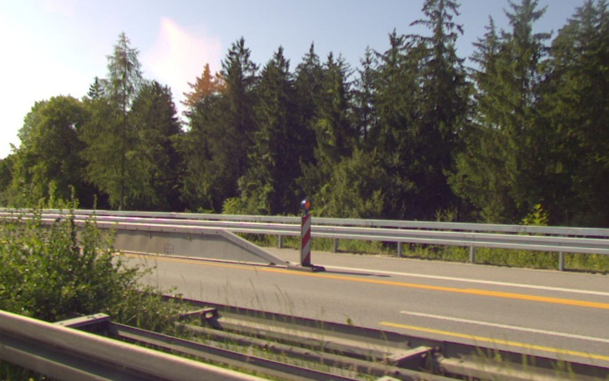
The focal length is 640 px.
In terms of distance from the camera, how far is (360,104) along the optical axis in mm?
47682

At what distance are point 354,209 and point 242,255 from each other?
3029cm

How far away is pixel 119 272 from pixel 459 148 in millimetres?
34999

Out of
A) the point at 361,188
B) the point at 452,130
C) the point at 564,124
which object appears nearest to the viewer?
the point at 564,124

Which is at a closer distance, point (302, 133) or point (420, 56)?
point (420, 56)

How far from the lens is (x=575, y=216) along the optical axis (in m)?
44.3

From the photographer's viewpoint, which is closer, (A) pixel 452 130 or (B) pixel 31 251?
(B) pixel 31 251

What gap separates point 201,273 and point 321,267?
2.88m

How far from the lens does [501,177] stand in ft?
132

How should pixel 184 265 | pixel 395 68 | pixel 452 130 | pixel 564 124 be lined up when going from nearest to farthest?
pixel 184 265 → pixel 564 124 → pixel 452 130 → pixel 395 68

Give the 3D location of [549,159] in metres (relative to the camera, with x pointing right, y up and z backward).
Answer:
(14.98, 1.85, -40.86)

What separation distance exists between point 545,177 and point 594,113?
237 inches

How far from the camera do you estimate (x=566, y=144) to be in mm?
45173

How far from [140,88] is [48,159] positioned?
162 feet

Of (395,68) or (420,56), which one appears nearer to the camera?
(420,56)

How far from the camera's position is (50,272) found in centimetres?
1342

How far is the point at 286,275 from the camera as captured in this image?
43.7ft

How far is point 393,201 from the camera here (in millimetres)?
43743

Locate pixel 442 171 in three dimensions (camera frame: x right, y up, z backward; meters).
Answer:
(8.98, 1.21, -43.00)

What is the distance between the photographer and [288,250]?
19220 millimetres

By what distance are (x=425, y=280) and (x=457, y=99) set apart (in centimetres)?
3726

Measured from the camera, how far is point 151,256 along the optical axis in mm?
16818

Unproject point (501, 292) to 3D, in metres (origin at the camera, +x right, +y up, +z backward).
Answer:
(3.28, -1.65, -11.14)
